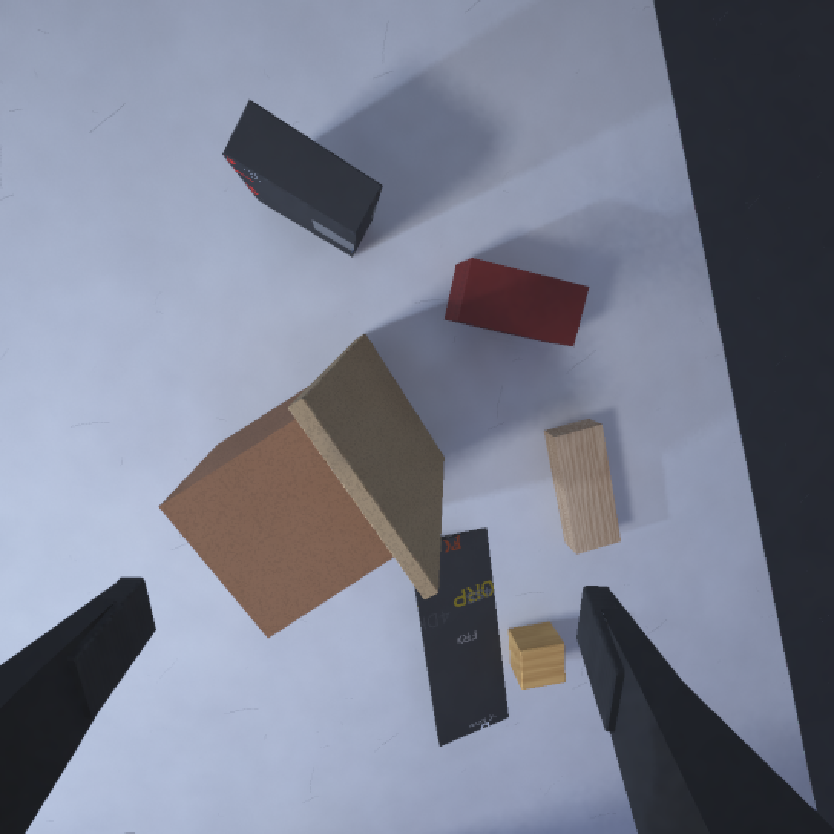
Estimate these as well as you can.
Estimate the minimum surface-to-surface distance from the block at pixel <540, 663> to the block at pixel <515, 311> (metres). 0.201
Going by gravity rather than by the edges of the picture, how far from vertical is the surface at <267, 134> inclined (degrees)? 90
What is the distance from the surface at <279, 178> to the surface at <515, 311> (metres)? 0.140
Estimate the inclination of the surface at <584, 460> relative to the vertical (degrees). 90
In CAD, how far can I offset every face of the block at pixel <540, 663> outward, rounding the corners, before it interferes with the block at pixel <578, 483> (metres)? 0.061
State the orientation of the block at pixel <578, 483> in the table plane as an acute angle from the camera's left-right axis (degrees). 76
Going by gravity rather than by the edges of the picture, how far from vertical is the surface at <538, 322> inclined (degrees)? 90
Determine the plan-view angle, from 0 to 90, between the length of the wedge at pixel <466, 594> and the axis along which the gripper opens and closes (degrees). 82
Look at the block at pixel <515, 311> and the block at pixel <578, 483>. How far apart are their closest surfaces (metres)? 0.057
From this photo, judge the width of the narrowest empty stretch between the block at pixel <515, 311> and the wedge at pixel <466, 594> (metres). 0.130
